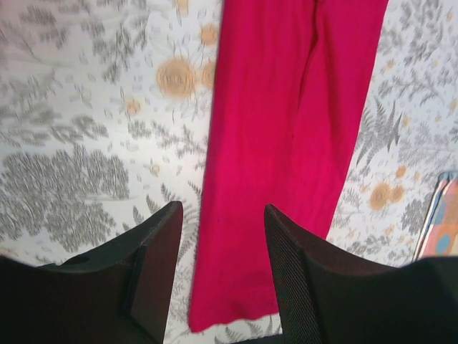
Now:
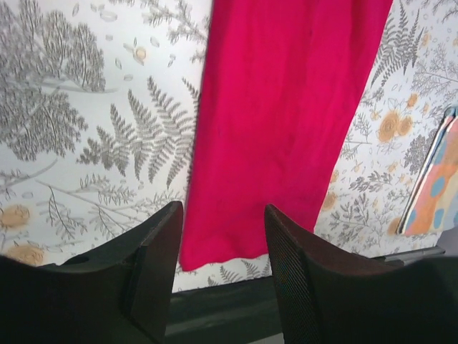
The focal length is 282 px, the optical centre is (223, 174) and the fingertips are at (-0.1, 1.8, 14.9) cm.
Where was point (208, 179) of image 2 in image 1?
[211, 256]
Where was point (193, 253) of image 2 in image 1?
[200, 317]
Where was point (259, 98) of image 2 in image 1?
[251, 189]
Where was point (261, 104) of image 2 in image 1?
[254, 193]
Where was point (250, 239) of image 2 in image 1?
[252, 304]
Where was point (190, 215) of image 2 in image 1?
[197, 285]
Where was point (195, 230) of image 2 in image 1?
[201, 297]
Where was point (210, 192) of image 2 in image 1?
[213, 266]
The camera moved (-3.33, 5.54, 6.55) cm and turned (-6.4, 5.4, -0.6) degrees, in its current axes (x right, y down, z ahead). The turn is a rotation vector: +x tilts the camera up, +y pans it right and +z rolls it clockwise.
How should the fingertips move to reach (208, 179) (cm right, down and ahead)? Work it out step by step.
Same point in image 1: (211, 256)
Lens distortion: small
Without the rotation = (211, 256) rotated by (6.4, -5.4, 0.6) degrees = (184, 223)
Parallax in y = 223 − 179 = 44 px
Pixels from centre = 223 − 174 = 49 px
Depth = (focal length × move down − pixels from centre × move ahead) / parallax = (282 × 5.54 − 49 × 6.55) / 44 = (1562.28 − 320.95) / 44 = 1241.33 / 44 = 28.2 cm
Right of the camera = (x − centre x) × depth / focal length = (208 − 223) × 28.2 / 282 = -1.5 cm
Down from the camera = (y − centre y) × depth / focal length = (179 − 174) × 28.2 / 282 = 0.5 cm
From the fingertips = (right, down, depth) − fingertips = (-1.5, 0.5, 28.2) − (-0.1, 1.8, 14.9) = (-1.4, -1.3, 13.3) cm
Between the fingers? no
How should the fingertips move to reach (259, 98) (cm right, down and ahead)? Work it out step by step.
Same point in image 1: (251, 189)
Lens distortion: small
Without the rotation = (251, 189) rotated by (6.4, -5.4, 0.6) degrees = (224, 158)
Parallax in y = 158 − 98 = 60 px
Pixels from centre = 158 − 174 = -16 px
Depth = (focal length × move down − pixels from centre × move ahead) / parallax = (282 × 5.54 − (-16) × 6.55) / 60 = (1562.28 − (-104.8)) / 60 = 1667.08 / 60 = 27.8 cm
Right of the camera = (x − centre x) × depth / focal length = (259 − 223) × 27.8 / 282 = 3.5 cm
Down from the camera = (y − centre y) × depth / focal length = (98 − 174) × 27.8 / 282 = -7.5 cm
From the fingertips = (right, down, depth) − fingertips = (3.5, -7.5, 27.8) − (-0.1, 1.8, 14.9) = (3.6, -9.3, 12.9) cm
Between the fingers? no
